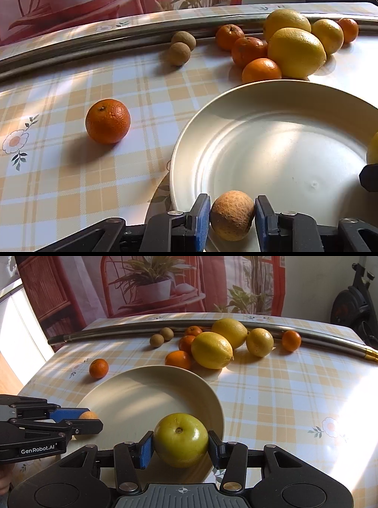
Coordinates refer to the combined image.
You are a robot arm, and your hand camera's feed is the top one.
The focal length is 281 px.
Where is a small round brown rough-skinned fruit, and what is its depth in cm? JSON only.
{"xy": [231, 215], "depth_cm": 13.7}
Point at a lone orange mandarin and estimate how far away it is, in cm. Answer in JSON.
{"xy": [107, 120], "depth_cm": 19.7}
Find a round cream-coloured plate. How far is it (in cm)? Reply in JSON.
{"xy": [273, 114], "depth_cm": 23.9}
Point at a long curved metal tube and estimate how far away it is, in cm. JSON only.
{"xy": [86, 40], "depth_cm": 29.2}
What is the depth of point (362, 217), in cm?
17.3
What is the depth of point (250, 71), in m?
0.254
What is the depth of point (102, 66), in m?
0.295
